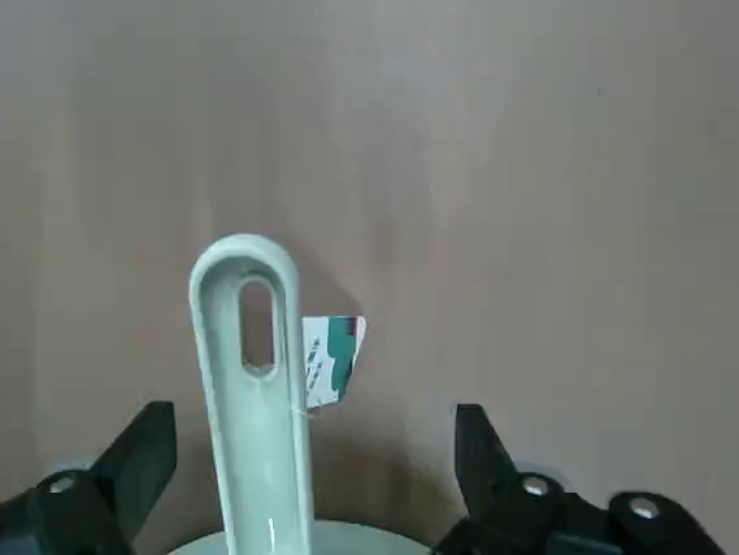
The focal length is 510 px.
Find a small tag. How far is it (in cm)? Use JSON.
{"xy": [333, 339], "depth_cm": 22.9}
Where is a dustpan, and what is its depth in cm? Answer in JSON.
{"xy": [255, 404], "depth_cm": 18.3}
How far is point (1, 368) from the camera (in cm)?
23.5
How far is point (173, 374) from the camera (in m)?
0.236
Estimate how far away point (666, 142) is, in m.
0.234
